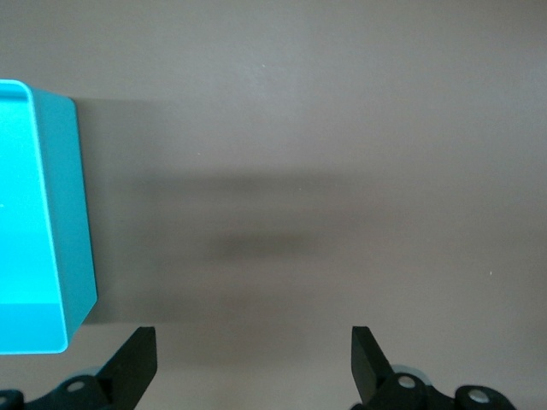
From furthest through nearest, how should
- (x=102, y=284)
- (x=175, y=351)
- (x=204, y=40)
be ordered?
1. (x=175, y=351)
2. (x=102, y=284)
3. (x=204, y=40)

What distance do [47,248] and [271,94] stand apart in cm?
39.1

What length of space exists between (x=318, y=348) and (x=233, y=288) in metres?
0.178

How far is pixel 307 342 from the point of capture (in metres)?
0.545

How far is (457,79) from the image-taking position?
44.8 cm

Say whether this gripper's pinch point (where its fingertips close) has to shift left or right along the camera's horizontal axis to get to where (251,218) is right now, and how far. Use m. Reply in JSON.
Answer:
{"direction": "left", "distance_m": 0.025}

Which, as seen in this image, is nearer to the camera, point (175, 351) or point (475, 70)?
point (475, 70)

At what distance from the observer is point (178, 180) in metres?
0.464

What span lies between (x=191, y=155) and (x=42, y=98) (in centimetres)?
17.5

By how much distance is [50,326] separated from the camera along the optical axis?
44.8cm

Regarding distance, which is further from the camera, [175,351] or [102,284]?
[175,351]

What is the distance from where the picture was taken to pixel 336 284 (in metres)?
0.519

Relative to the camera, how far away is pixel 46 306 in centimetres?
49.2

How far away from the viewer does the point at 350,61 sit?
43.5 cm

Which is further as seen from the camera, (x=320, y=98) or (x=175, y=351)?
(x=175, y=351)

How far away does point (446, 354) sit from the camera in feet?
1.860

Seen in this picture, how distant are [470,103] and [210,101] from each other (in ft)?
1.175

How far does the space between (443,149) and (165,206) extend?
40.6 cm

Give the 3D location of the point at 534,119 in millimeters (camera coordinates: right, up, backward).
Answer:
(368, 128, -468)

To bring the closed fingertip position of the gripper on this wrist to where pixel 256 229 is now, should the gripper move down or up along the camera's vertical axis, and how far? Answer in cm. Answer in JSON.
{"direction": "up", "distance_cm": 3.2}

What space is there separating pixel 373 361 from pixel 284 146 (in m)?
0.370

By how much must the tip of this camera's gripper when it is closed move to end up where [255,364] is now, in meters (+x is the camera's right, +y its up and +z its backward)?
(-0.023, -0.198, -0.386)

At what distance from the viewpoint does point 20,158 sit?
17.53 inches

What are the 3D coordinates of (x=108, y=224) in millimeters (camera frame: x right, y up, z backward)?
(-242, -22, -475)

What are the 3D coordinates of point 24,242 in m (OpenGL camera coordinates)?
(-0.364, -0.048, -0.474)

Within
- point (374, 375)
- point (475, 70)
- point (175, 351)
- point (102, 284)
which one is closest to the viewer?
point (374, 375)

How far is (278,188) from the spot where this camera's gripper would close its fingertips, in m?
0.324
